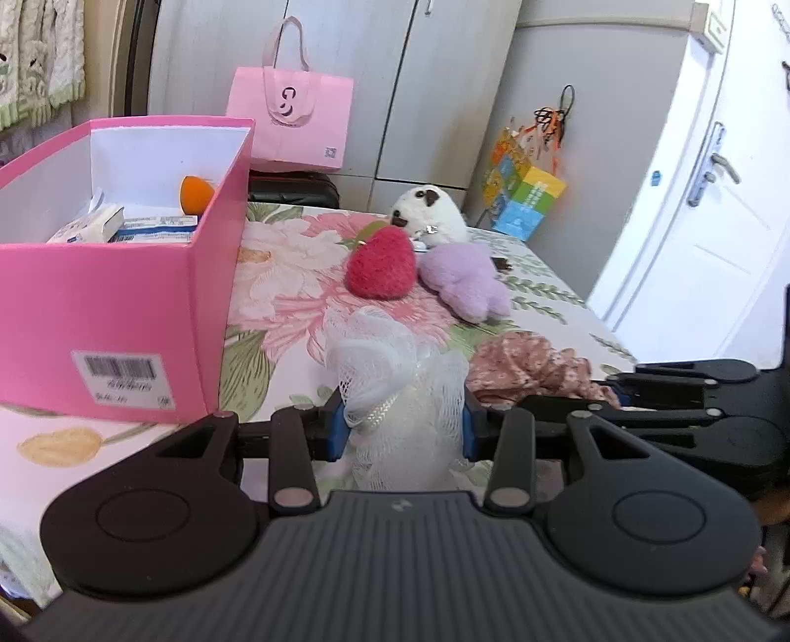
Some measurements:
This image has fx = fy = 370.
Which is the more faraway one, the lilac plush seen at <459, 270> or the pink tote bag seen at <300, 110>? The pink tote bag.
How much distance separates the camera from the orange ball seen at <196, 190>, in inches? 12.6 inches.
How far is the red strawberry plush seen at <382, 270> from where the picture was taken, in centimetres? 29.4 centimetres.
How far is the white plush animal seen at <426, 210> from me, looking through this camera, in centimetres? 35.7 centimetres.
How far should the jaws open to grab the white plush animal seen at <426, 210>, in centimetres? 7.9 centimetres.
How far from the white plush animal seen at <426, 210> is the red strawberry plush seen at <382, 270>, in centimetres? 9.9 centimetres.
